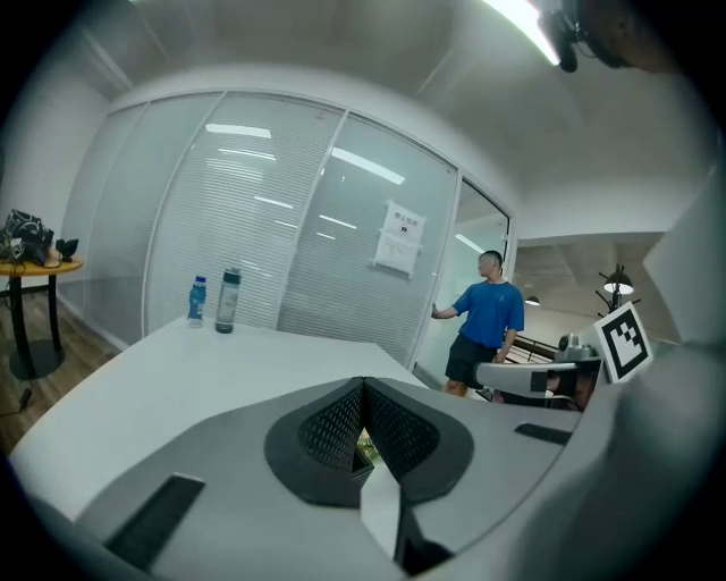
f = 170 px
<question>For the bottles at (x=227, y=299) and the spot at (x=228, y=215), whose distance to the camera is larger?
[a] the spot at (x=228, y=215) [b] the bottles at (x=227, y=299)</question>
<answer>a</answer>
<question>Please tell me the depth of the spot at (x=394, y=175) as seen from the camera.
[a] 37 centimetres [b] 65 centimetres [c] 115 centimetres</question>
<answer>c</answer>
<question>Find the depth of the spot at (x=445, y=345).
[a] 202 centimetres [b] 113 centimetres [c] 362 centimetres</question>
<answer>a</answer>
